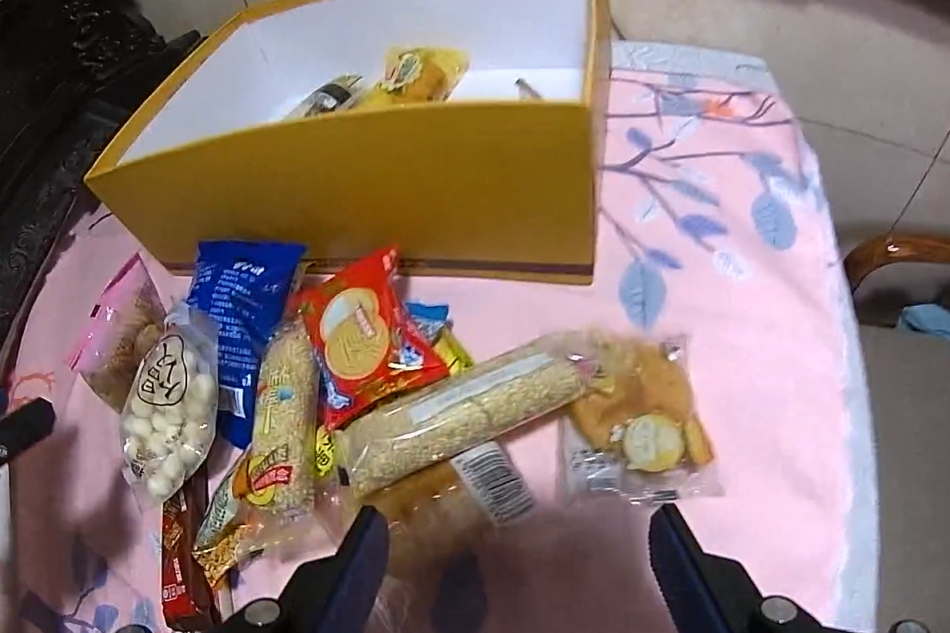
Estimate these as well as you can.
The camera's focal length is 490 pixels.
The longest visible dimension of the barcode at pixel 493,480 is 3.3 cm.
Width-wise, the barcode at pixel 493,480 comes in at 1.9 cm.
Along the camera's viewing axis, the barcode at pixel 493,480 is 18.7 cm out.
